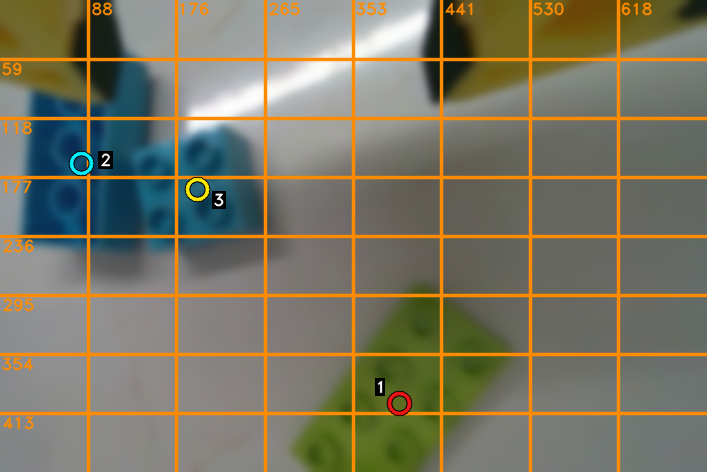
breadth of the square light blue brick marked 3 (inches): 1.4
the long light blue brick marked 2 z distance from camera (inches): 6.4
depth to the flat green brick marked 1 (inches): 5.7
